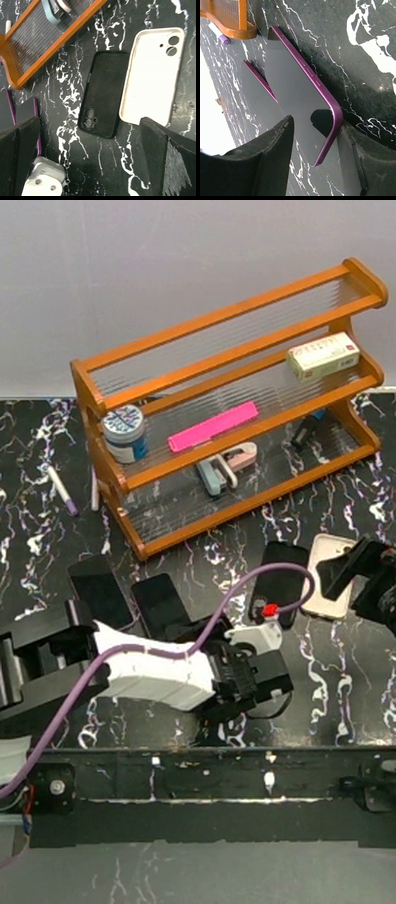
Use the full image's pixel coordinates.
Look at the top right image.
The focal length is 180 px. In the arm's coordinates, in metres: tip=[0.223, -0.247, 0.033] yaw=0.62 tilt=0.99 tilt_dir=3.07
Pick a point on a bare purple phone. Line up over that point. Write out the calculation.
Bare purple phone: at (298, 86)
Spot straight below the gripper: (315, 120)
Offset right in the picture ≈ -0.028 m
Offset up in the picture ≈ 0.024 m
Picture right, in the arm's axes = (cos(yaw), sin(yaw)) = (cos(0.62), sin(0.62)) = (0.814, 0.581)
Picture up, in the arm's axes = (-sin(yaw), cos(yaw)) = (-0.581, 0.814)
Move = offset right * picture right + offset up * picture up = -0.028 * (0.814, 0.581) + 0.024 * (-0.581, 0.814) = (-0.037, 0.003) m
New position = tip + move = (0.223, -0.247) + (-0.037, 0.003) = (0.186, -0.244) m
Distance to move = sqrt((-0.037)^2 + 0.003^2) = 0.037 m
Lined up before the move (within 0.02 m)? 0.037 >= 0.02, so no
